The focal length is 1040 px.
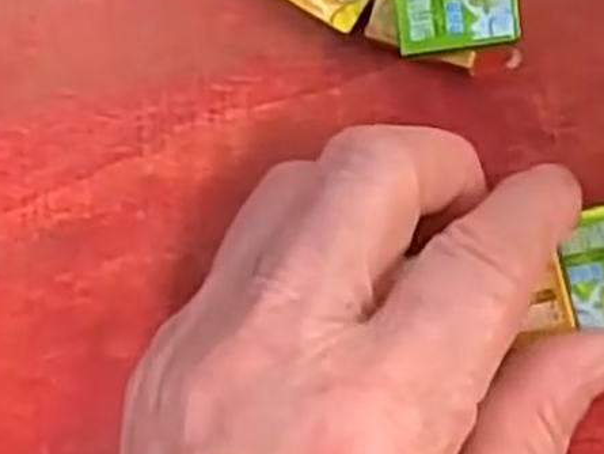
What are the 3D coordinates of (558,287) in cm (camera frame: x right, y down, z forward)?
(5.3, 1.3, 21.3)

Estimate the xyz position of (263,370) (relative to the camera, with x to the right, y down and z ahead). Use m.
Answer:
(-0.006, 0.023, 0.167)

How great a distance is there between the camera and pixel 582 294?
0.211 metres

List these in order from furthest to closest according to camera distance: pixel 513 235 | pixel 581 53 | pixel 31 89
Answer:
pixel 31 89, pixel 581 53, pixel 513 235

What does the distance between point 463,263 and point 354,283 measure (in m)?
0.019

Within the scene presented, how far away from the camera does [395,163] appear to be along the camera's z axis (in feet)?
0.597

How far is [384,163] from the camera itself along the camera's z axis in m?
0.181

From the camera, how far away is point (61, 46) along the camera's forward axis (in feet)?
0.817

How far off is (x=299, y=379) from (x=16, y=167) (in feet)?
0.368

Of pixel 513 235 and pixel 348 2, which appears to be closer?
pixel 513 235

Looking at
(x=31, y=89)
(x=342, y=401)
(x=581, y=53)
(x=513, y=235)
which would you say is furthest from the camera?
(x=31, y=89)

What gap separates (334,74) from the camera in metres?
0.232

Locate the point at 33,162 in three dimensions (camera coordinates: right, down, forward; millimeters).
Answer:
(-62, -15, 246)

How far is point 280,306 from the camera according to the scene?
0.173 m

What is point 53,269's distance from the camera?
24.4 centimetres

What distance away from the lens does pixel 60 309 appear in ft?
0.800

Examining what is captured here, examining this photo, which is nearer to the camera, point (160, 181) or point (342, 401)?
point (342, 401)

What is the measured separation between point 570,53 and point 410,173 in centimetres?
6.3

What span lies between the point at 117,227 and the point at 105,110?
2.7cm

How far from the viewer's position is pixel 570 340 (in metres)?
0.204

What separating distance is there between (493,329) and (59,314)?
0.112 m

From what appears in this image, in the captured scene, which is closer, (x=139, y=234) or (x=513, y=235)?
(x=513, y=235)
